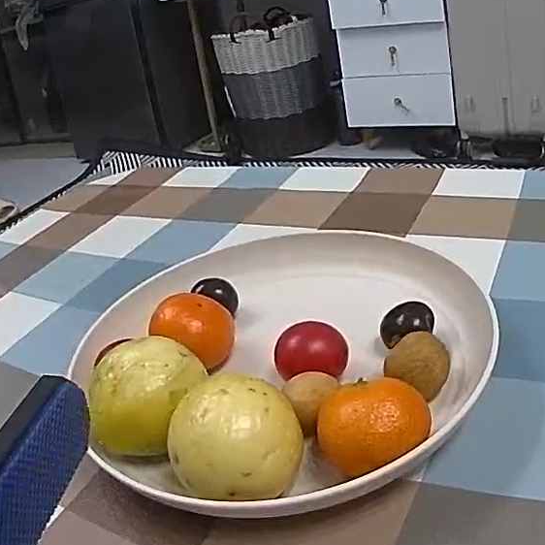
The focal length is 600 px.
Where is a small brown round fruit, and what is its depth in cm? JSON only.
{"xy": [422, 358], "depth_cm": 22.9}
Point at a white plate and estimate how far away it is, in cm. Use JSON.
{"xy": [346, 279], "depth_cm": 32.8}
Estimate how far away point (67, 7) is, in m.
1.91
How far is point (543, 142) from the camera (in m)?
1.60
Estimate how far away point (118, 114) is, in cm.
204.6
